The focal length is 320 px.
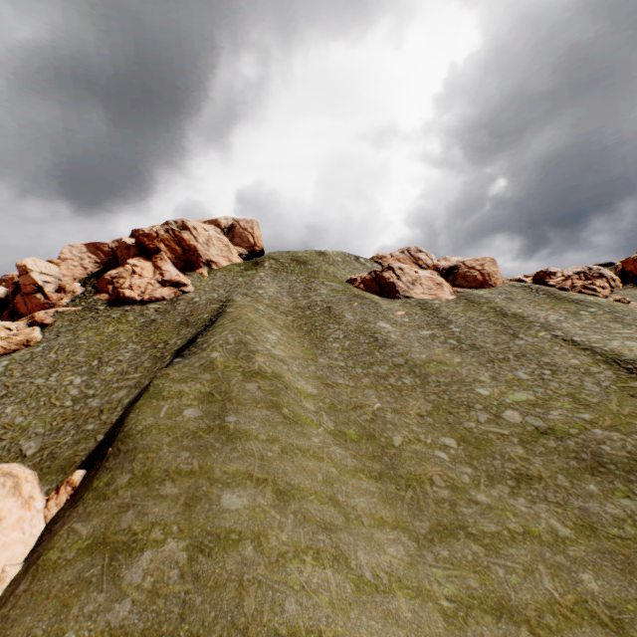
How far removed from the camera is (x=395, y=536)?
14.9 meters

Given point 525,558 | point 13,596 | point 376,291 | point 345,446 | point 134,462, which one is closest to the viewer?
point 13,596

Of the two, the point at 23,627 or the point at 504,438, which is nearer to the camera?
the point at 23,627

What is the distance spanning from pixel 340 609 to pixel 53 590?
10326 mm

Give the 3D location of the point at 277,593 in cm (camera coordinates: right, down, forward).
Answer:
(-142, 945, 1094)

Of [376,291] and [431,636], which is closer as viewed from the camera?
[431,636]

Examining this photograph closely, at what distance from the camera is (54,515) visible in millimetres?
16516

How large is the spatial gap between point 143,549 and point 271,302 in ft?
121

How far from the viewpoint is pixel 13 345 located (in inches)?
1521

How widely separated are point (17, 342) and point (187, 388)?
105ft

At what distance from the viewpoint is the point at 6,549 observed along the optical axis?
45.6 feet

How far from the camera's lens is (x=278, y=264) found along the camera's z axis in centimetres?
6400

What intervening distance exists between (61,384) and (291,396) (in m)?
26.6

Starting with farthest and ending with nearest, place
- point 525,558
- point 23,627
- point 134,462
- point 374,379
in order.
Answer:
point 374,379, point 134,462, point 525,558, point 23,627

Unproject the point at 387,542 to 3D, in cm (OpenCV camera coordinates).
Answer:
(314, 1018, 1445)

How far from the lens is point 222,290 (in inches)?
2064

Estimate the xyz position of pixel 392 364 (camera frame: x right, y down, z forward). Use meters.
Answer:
(7.17, 4.48, 30.80)

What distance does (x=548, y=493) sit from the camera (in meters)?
17.4

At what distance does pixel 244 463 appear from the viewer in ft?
55.0

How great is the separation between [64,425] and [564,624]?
35.1m

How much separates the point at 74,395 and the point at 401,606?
1327 inches

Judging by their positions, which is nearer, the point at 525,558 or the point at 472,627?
the point at 472,627

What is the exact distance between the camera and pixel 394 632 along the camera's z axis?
35.1ft
